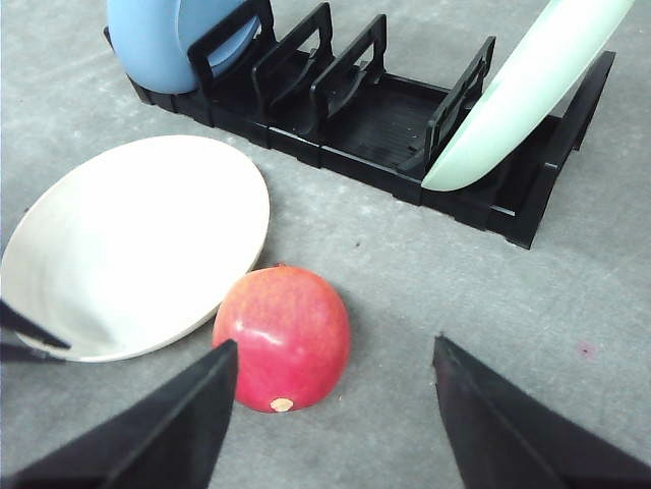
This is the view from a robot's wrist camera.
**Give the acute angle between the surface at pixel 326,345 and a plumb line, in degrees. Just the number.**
33

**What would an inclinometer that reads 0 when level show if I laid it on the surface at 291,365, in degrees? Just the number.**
52

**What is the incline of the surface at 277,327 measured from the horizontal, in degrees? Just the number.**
18

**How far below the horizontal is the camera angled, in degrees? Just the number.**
54

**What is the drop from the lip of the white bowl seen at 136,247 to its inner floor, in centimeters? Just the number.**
2.8

